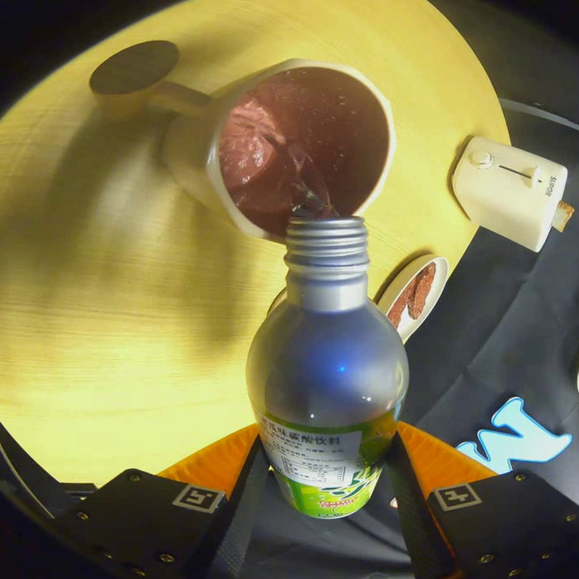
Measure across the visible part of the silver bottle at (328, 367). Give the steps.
Actual size ≈ 5.6 cm
Endpoints: (247, 367), (407, 367)
Size in the image = 407 − 247 = 160 px
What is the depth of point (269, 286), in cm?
26.8
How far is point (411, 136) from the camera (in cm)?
25.1
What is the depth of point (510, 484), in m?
0.06
